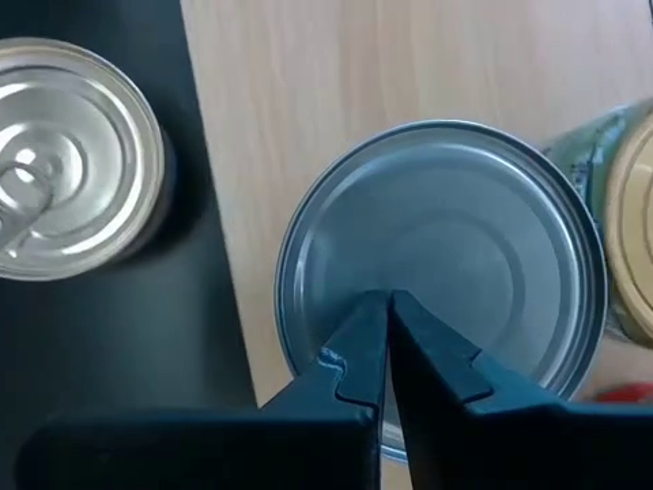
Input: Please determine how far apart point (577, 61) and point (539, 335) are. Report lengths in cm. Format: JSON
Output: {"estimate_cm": 12.5}
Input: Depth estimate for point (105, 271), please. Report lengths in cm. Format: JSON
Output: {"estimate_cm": 19.4}
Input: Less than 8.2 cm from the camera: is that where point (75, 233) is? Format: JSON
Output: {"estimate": false}
